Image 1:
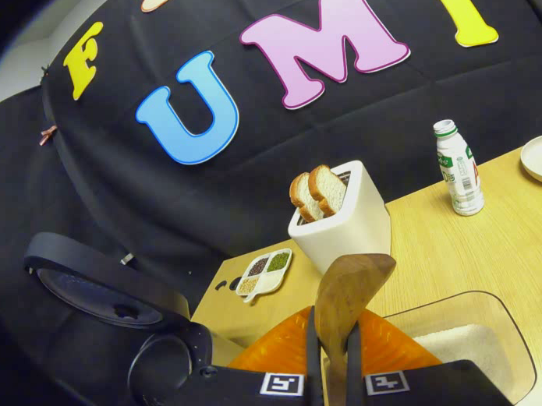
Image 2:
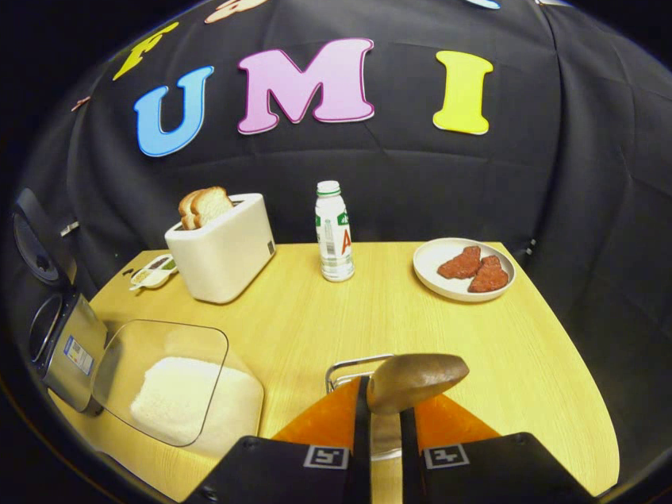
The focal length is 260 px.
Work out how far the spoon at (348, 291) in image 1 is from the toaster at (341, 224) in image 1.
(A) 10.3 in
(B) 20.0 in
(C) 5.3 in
(A)
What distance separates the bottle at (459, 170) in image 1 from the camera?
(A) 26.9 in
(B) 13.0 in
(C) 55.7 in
(B)
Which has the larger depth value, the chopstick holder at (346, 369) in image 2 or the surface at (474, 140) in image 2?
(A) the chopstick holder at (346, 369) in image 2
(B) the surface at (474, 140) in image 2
(B)
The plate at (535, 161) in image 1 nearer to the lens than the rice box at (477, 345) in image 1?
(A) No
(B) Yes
(A)
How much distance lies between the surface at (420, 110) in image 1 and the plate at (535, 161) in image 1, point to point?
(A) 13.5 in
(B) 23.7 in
(A)
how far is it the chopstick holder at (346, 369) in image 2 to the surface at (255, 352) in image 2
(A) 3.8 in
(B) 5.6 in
(B)
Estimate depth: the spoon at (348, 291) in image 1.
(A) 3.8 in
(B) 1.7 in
(A)
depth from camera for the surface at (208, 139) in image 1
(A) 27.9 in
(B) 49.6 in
(A)
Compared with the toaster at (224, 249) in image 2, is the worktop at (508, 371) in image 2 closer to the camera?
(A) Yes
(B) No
(A)
